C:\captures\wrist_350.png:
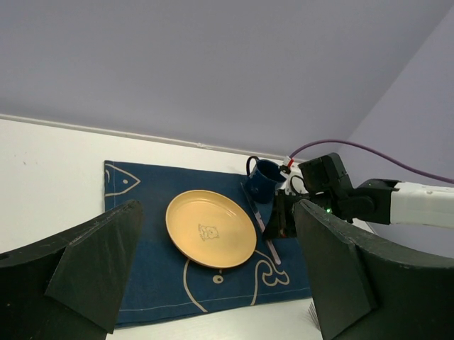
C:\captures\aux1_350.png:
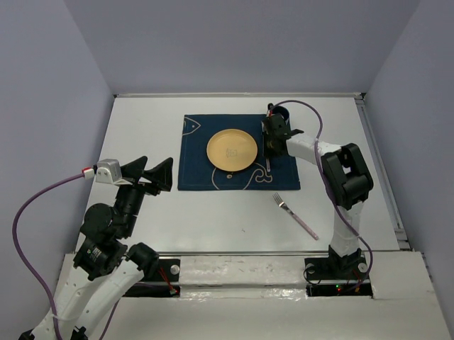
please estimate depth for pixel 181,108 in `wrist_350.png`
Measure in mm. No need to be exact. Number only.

755

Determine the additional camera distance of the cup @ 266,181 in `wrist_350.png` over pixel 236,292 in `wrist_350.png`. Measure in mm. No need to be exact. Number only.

186

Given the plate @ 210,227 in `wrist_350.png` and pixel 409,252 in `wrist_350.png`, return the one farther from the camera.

plate @ 210,227 in `wrist_350.png`

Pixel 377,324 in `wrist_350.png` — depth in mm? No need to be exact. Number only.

72

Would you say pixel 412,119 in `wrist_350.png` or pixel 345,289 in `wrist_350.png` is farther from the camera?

pixel 412,119 in `wrist_350.png`

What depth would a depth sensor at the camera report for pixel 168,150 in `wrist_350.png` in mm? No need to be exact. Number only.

752

